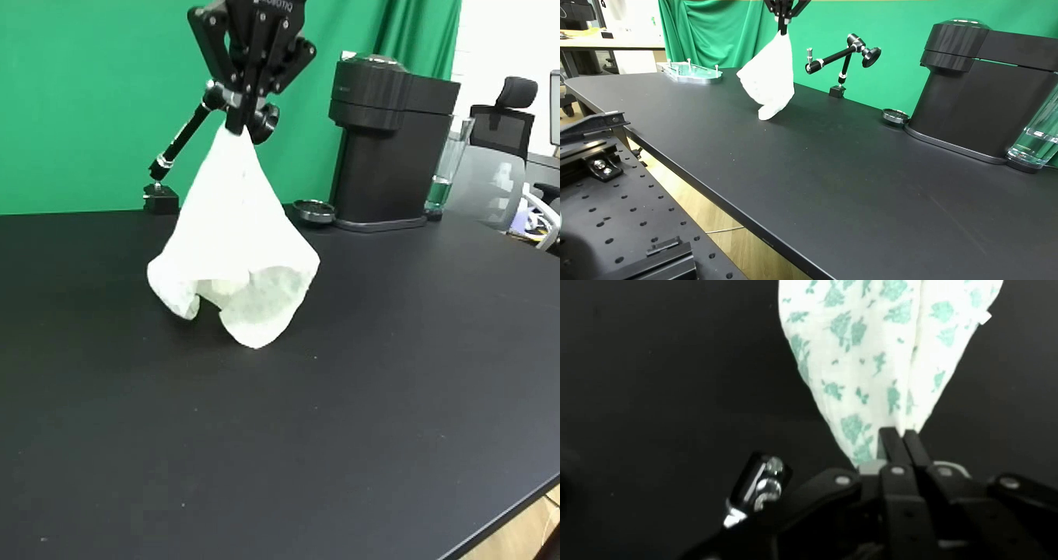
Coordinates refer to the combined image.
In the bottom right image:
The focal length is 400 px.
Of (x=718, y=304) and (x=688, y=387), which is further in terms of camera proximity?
(x=688, y=387)

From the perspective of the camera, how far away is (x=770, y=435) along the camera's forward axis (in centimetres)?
41.9

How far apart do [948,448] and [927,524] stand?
1.186ft

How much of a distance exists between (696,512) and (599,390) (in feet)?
0.569

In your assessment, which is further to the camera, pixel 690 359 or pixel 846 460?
pixel 846 460

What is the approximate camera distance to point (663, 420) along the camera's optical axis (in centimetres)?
40.7

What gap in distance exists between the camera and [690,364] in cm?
37.7

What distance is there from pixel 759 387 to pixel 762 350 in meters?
0.040

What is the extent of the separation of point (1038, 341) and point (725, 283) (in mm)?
296

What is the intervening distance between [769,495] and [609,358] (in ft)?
0.717

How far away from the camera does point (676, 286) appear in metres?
0.341

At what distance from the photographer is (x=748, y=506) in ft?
0.868

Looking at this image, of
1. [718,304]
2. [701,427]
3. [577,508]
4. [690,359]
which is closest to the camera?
[718,304]

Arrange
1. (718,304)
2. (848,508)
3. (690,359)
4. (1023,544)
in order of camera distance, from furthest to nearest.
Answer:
(690,359)
(718,304)
(848,508)
(1023,544)

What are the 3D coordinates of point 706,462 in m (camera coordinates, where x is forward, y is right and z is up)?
(0.435, -0.110, -0.047)

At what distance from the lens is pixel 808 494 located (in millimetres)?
113

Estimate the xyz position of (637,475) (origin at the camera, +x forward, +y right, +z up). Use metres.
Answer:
(0.441, -0.186, -0.060)

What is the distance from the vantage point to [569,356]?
0.372 meters

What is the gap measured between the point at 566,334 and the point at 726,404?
15.1cm

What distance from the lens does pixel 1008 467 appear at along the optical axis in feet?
1.466

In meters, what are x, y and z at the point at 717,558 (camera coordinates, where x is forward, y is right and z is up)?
(0.089, -0.020, -0.030)

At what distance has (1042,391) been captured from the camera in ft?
1.307

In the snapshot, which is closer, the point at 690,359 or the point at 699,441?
the point at 690,359
